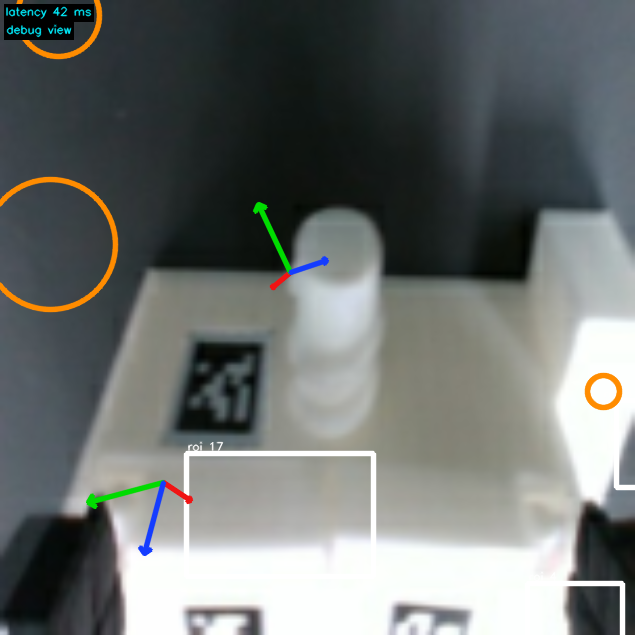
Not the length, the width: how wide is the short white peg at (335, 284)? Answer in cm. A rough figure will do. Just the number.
2
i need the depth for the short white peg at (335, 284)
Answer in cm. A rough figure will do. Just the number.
10
